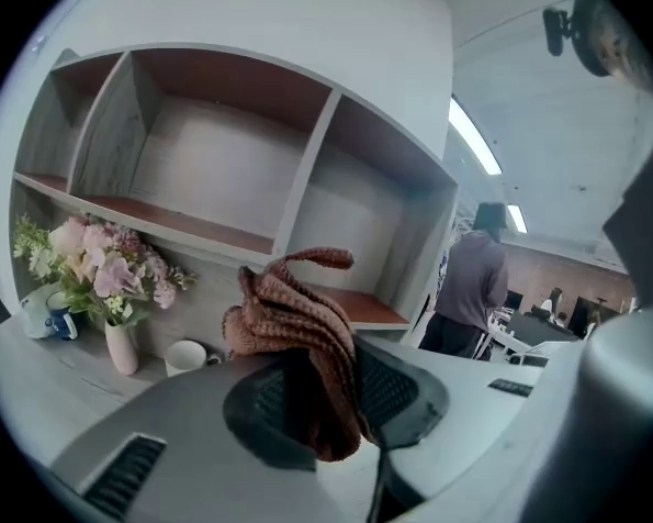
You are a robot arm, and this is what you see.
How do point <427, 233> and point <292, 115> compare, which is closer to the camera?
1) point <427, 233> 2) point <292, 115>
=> 2
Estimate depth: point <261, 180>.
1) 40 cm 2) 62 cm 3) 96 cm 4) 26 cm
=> 4
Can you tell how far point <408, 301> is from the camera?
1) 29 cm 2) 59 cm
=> 1
